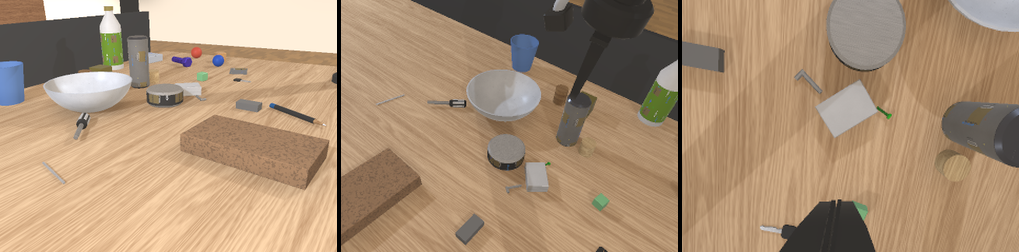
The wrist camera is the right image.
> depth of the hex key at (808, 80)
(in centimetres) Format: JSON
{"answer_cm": 33.5}
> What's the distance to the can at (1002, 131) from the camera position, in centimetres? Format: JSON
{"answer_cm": 21.7}
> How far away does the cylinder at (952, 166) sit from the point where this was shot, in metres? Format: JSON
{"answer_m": 0.322}
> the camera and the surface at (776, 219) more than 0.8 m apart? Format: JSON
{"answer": false}
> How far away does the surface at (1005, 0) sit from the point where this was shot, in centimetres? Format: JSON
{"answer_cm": 32.9}
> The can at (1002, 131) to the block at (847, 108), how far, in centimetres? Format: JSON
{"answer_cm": 16.8}
